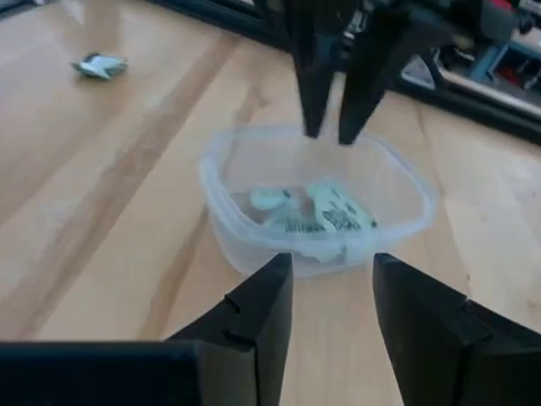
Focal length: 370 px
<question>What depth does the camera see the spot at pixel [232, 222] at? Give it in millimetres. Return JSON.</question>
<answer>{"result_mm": 174}</answer>
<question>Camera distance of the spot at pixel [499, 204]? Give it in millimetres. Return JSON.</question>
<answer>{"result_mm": 339}</answer>
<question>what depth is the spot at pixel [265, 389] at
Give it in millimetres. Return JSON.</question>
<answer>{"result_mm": 67}</answer>
